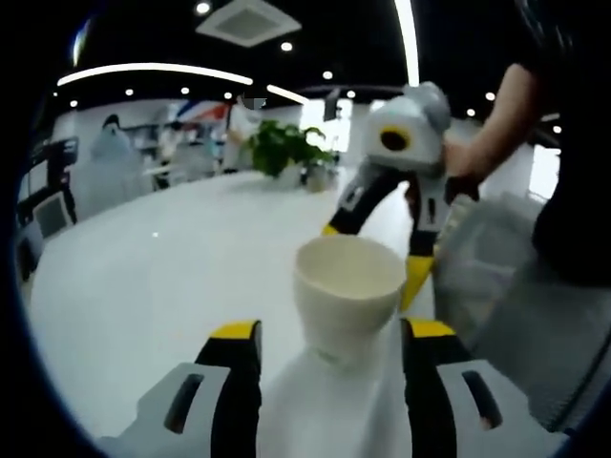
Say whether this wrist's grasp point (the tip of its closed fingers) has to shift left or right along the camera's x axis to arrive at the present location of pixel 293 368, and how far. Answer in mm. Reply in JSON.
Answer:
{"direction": "left", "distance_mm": 27}

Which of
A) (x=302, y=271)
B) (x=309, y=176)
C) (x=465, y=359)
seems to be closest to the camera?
(x=465, y=359)

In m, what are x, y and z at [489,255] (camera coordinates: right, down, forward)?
(0.258, 0.033, 0.244)

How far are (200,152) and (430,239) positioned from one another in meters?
2.813

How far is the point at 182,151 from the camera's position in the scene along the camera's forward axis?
1959mm

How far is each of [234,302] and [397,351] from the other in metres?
0.198

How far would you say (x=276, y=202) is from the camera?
635 millimetres

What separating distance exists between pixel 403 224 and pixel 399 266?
450mm

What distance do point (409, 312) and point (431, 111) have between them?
22.8cm

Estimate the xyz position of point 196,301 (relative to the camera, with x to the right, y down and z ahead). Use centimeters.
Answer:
(-16.7, 8.6, 21.2)

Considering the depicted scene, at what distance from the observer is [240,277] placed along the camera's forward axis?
10.75 inches

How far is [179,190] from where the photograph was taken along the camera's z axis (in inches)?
31.19

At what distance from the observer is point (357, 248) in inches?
5.68

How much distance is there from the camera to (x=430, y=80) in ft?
9.631

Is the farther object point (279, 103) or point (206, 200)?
point (279, 103)

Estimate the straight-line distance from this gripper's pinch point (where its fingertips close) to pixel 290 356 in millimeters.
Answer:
85

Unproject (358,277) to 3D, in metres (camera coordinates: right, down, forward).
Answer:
(0.021, 0.027, 0.128)

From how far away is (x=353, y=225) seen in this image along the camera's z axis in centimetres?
19.3

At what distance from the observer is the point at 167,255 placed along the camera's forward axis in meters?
0.295

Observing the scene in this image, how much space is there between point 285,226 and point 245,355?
401 mm

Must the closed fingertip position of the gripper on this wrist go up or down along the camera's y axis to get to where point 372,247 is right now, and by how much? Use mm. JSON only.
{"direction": "up", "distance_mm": 41}

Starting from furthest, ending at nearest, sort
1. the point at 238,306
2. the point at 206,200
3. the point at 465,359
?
1. the point at 206,200
2. the point at 238,306
3. the point at 465,359

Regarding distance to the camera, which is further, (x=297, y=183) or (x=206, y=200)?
(x=297, y=183)

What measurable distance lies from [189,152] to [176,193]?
187.6cm

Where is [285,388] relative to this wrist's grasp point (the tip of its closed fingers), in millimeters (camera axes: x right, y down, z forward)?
(-32, 82, 11)

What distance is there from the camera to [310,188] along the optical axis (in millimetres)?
827

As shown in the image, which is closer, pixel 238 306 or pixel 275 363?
pixel 275 363
